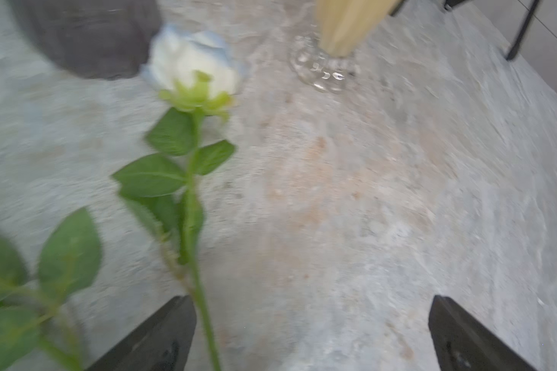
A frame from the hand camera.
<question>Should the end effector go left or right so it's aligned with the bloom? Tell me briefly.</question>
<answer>Going by the photo, left.</answer>
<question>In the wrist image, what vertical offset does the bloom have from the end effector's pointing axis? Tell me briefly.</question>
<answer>About 5.8 cm up.</answer>
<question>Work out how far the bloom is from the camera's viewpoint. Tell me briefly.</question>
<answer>About 19.3 cm from the camera.</answer>
